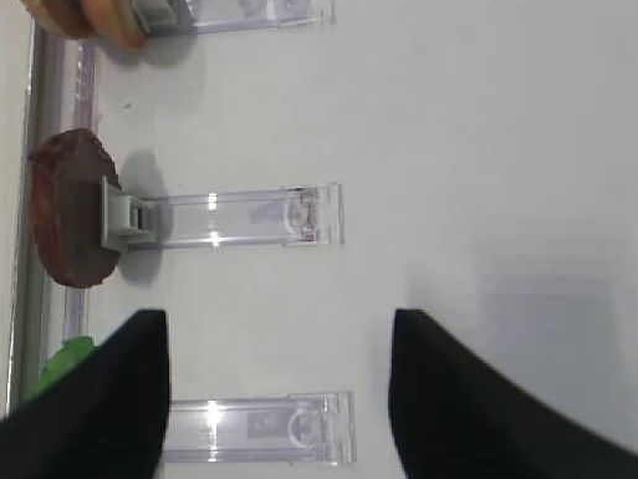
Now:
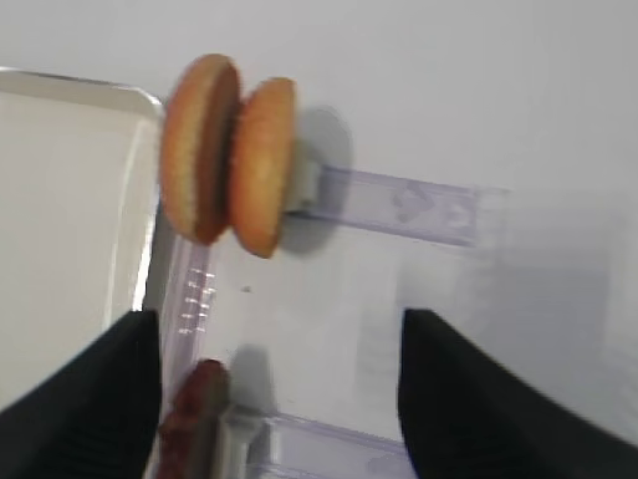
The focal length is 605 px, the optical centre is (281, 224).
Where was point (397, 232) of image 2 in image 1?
[247, 26]
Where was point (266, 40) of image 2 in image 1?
out of view
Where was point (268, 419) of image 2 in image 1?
[162, 207]
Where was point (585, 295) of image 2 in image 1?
[411, 36]
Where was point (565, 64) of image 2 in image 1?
out of view
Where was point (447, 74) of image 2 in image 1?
out of view
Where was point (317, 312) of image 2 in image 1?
[191, 108]
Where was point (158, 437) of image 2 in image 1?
[29, 159]
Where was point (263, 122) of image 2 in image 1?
out of view
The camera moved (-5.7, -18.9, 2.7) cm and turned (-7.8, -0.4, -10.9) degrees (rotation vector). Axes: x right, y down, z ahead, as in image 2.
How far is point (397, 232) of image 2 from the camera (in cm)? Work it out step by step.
Match in image 1: (247, 26)
Lens distortion: small
Corrected for the turn = (247, 26) rotated by (7.8, 0.4, 10.9) degrees = (298, -72)
Shift in y = -72 − 232 = -304 px
Pixels from centre = -72 − 224 = -296 px
Depth = (focal length × move down − pixels from centre × move ahead) ÷ shift = (605 × (-18.9) − (-296) × 2.7) ÷ (-304) = (-11434.5 − (-799.2)) ÷ (-304) = -10635.3 ÷ (-304) = 35.0 cm
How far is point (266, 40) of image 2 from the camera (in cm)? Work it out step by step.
Match in image 1: out of view, so can't triangulate
Depth ≈ 37.5 cm
